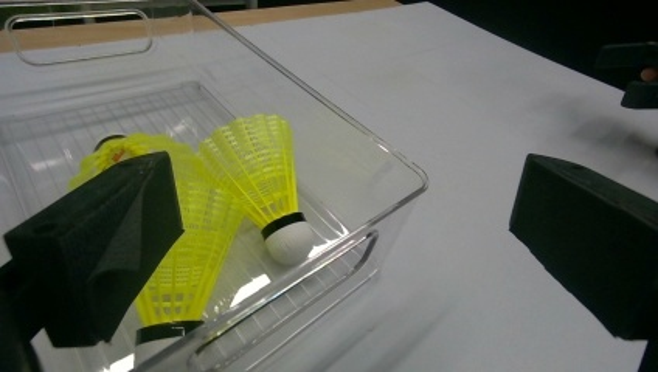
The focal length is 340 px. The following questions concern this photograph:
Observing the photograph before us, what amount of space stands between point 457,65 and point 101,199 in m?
0.501

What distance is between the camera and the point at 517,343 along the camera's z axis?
0.617 ft

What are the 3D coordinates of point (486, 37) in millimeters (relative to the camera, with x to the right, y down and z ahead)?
(283, -263, 593)

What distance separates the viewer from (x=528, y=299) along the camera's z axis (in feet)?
0.690

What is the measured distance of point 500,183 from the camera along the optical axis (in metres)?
0.293

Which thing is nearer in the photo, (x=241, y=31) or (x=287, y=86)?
(x=287, y=86)

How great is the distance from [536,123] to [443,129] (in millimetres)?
138

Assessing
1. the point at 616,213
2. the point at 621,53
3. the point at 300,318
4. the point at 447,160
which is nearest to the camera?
the point at 616,213

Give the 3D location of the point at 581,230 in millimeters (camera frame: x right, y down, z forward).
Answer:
(54, 9, 71)

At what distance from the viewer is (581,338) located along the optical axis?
197 millimetres

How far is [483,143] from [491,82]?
0.166 metres

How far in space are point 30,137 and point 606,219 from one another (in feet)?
1.026

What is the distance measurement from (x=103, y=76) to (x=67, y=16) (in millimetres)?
59

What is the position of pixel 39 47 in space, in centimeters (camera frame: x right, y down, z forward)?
(-26.1, -12.6, 30.3)

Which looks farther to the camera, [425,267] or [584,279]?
[425,267]

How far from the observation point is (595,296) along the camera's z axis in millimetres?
68

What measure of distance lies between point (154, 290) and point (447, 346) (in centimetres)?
14.9

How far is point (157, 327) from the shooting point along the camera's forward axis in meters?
0.131

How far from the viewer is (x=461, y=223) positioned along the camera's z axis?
0.249m

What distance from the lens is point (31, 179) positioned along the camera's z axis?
0.682 feet

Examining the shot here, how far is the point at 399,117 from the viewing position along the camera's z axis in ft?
1.125

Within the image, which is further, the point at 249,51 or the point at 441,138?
the point at 441,138

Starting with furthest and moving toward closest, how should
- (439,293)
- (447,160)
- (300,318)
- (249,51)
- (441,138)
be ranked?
1. (441,138)
2. (447,160)
3. (249,51)
4. (439,293)
5. (300,318)
